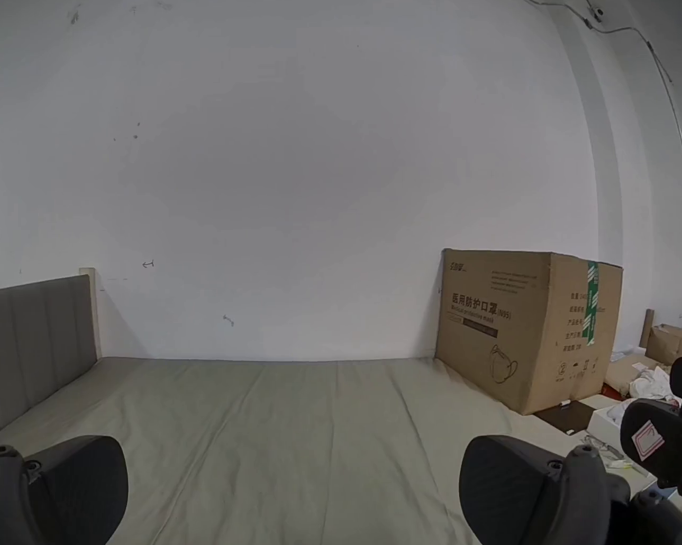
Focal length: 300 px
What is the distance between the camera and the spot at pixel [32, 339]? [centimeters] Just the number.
53.2
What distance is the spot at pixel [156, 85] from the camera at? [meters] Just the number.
0.978
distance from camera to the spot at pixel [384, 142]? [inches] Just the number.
48.4
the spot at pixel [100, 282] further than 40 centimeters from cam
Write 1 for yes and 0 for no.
1
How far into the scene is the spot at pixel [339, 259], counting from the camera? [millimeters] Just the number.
1211
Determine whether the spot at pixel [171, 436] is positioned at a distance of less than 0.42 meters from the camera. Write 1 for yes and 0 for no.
0
